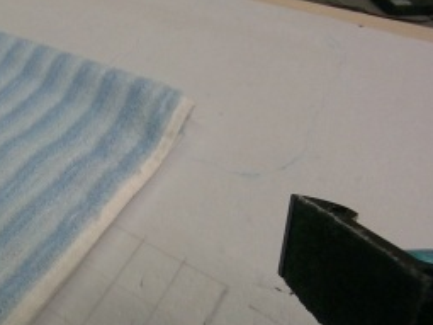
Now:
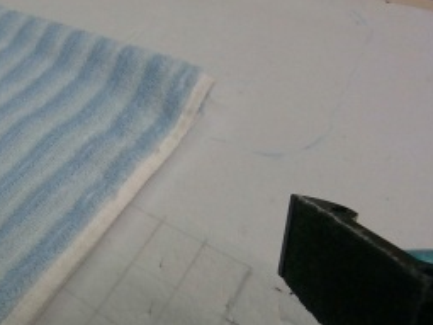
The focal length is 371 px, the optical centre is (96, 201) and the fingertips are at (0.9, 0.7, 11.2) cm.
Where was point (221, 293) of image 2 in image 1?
[199, 311]
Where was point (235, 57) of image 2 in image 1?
[214, 80]
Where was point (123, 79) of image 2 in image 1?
[107, 101]
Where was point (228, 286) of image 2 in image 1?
[205, 305]
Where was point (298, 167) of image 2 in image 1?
[274, 187]
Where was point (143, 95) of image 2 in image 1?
[126, 117]
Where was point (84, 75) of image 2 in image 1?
[69, 97]
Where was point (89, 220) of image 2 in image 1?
[71, 241]
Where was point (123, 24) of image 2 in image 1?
[106, 47]
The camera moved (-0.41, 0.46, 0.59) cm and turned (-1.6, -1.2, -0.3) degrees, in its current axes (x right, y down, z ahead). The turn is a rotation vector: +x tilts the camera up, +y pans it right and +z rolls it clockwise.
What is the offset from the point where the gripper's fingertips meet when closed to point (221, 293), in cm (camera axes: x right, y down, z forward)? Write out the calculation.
Same point in image 1: (199, 311)
Lens distortion: small
With the camera's turn undone = (199, 311) rotated by (1.6, 1.2, 0.3) degrees = (206, 301)
Disparity in x = 206 - 221 = -15 px
Pixels from centre = 206 - 96 = 110 px
Depth = (focal length * move right - pixels from centre * move ahead) / disparity = (371 * (-0.41) - 110 * 0.59) / (-15) = (-152.11 - 64.9) / (-15) = -217.01 / (-15) = 14.5 cm
Right of the camera = (x - centre x) * depth / focal length = (221 - 96) * 14.5 / 371 = 4.9 cm
Down from the camera = (y - centre y) * depth / focal length = (293 - 201) * 14.5 / 371 = 3.6 cm
From the fingertips = (right, down, depth) - fingertips = (4.9, 3.6, 14.5) - (0.9, 0.7, 11.2) = (4.0, 2.9, 3.3) cm
Would closing now pinch that exact spot? no
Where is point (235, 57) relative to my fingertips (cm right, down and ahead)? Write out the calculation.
Same point in image 1: (214, 80)
Lens distortion: small, but the shift is too small to rely on once the turn is undone
Depth by eye ≈ 23.2 cm
Right of the camera = (x - centre x) * depth / focal length = (235 - 96) * 23.2 / 371 = 8.7 cm
Down from the camera = (y - centre y) * depth / focal length = (57 - 201) * 23.2 / 371 = -9.0 cm
From the fingertips = (right, down, depth) - fingertips = (8.7, -9.0, 23.2) - (0.9, 0.7, 11.2) = (7.8, -9.7, 12.0) cm
Would closing now pinch that exact spot? no
